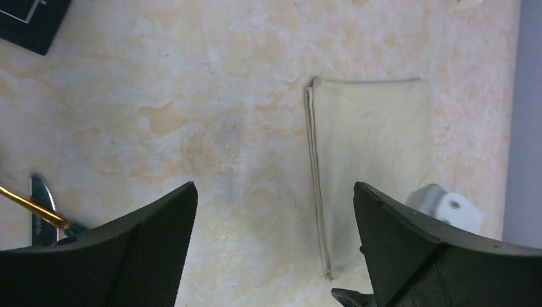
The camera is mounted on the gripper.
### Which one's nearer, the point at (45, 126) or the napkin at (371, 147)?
point at (45, 126)

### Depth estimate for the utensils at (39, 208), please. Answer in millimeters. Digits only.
201

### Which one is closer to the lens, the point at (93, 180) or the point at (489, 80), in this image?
point at (93, 180)

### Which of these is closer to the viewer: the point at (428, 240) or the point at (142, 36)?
point at (428, 240)

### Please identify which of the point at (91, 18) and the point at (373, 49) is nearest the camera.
point at (91, 18)

